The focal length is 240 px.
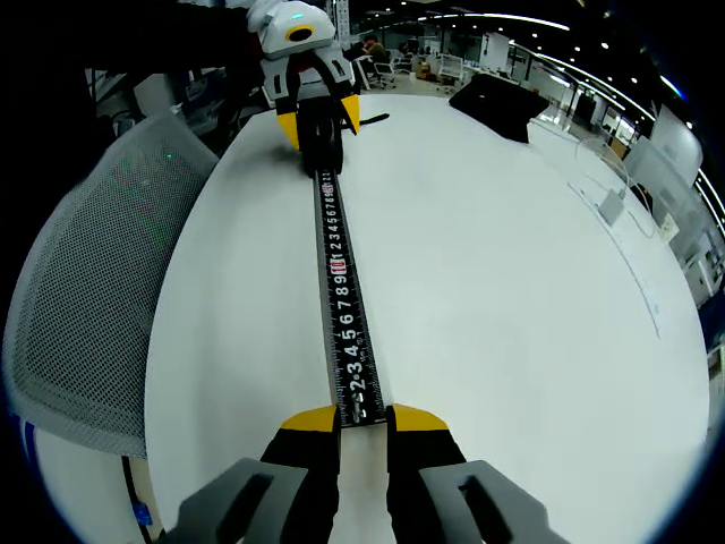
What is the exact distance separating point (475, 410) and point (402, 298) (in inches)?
3.53

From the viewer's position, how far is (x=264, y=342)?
0.489 feet

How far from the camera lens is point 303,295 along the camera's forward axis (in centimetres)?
16.7

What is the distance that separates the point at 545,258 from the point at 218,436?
0.301 metres

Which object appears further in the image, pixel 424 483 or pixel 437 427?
pixel 437 427

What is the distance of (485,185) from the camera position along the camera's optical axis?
230 millimetres

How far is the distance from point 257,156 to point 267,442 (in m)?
0.347

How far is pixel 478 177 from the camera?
0.780ft

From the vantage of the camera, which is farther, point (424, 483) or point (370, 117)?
point (370, 117)

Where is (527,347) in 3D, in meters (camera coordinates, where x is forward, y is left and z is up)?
(0.140, -0.116, -0.043)

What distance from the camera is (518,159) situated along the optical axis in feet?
0.888

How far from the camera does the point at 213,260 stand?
0.620ft

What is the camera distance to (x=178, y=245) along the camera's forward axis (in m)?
0.203

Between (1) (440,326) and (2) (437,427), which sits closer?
(2) (437,427)

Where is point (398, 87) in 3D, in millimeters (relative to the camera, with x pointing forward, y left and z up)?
(2754, -516, 3109)

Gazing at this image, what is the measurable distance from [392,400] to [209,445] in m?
0.129

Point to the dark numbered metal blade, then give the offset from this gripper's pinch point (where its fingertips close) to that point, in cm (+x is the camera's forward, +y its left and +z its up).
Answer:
(341, 307), offset (2.3, 1.9, 4.9)

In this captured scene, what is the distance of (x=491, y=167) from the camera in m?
0.252
